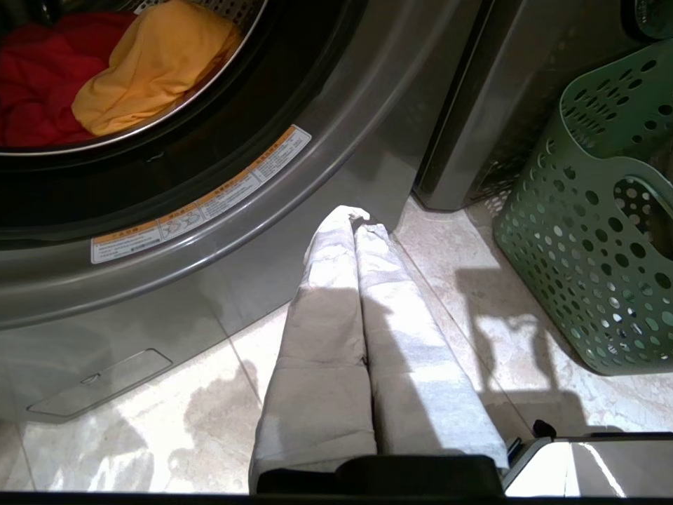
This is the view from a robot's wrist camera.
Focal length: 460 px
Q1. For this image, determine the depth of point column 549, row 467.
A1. Around 43.9 centimeters.

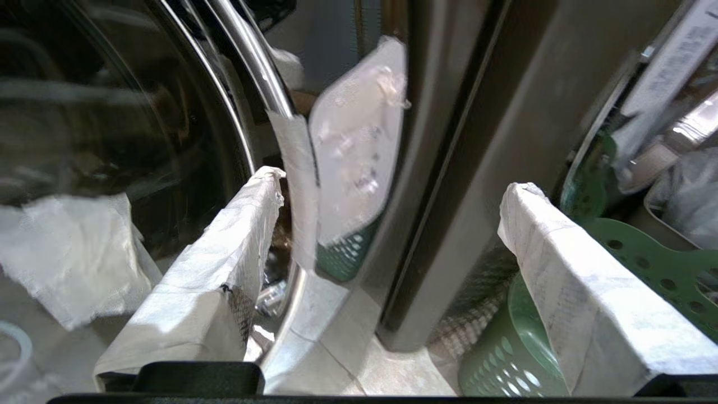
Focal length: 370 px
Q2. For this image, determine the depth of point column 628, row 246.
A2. Around 50.8 centimeters.

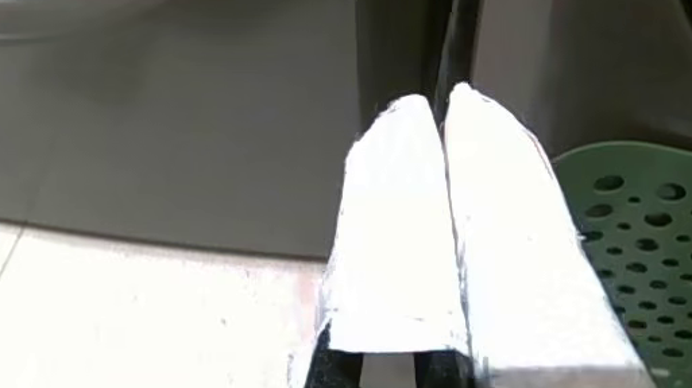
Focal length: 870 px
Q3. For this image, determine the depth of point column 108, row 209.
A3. Around 79.4 centimeters.

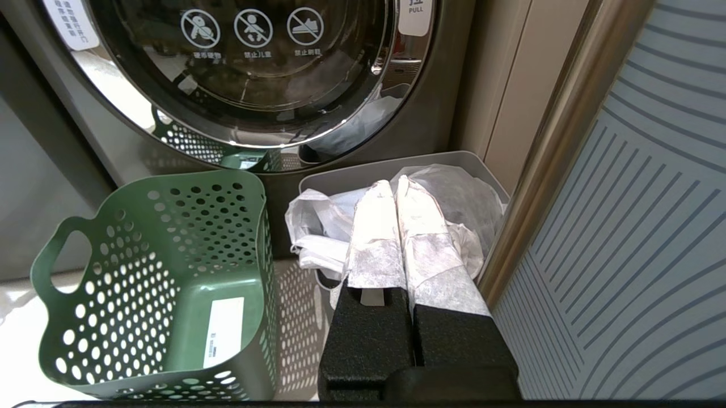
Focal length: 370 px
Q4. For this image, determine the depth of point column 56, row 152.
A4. Around 66.1 centimeters.

